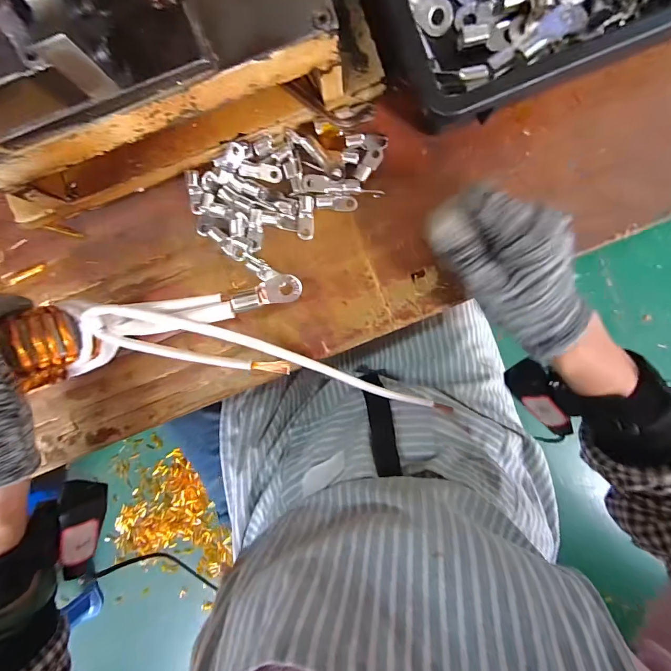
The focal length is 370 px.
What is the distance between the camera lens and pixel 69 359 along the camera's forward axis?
238mm

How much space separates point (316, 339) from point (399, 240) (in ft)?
0.340

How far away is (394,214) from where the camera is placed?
0.965 feet

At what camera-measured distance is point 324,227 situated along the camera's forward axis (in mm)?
297

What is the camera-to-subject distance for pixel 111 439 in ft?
1.034

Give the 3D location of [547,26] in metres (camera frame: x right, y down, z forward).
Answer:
(0.148, -0.216, 0.260)

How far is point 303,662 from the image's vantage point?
165mm

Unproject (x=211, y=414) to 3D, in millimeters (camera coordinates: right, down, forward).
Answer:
(-141, 90, 423)

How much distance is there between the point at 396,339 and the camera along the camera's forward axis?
49.2 centimetres

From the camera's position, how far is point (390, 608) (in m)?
0.202

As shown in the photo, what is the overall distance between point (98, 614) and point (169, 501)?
364mm

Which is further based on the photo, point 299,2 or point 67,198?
point 67,198

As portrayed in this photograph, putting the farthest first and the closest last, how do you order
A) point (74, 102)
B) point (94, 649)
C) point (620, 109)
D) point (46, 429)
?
point (94, 649), point (46, 429), point (620, 109), point (74, 102)

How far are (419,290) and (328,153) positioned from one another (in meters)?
0.129

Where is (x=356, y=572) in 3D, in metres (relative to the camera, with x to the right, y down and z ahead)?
(0.012, 0.142, 0.222)

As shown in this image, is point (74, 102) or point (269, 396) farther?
point (269, 396)

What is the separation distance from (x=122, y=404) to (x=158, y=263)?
0.406 ft

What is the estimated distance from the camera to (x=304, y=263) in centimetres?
29.9

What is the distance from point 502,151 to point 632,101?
0.097 meters

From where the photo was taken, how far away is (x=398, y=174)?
290mm

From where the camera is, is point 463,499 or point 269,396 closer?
point 463,499

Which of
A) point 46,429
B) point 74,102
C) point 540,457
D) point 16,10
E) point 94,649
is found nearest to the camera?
point 16,10

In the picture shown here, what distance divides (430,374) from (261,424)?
213mm
